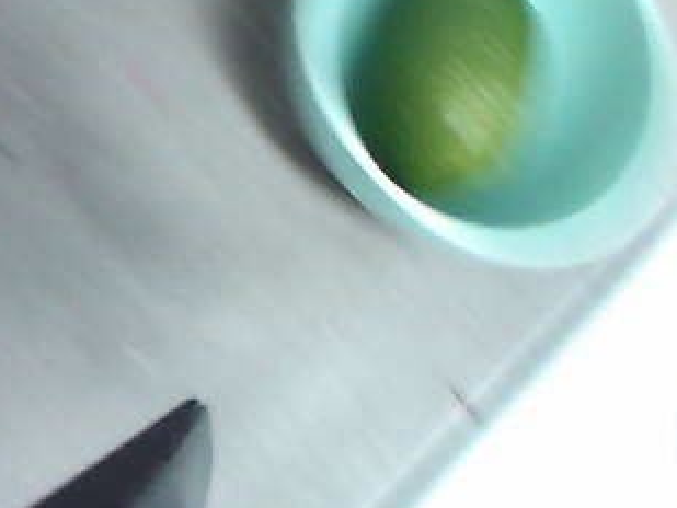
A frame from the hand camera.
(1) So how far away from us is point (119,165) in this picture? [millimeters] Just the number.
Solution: 289
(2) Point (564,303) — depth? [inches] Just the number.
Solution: 13
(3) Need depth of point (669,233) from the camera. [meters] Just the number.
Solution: 0.36
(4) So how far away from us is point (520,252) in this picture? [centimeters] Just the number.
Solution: 28
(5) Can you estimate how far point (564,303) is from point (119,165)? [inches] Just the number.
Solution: 6
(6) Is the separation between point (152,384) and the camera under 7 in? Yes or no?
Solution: No
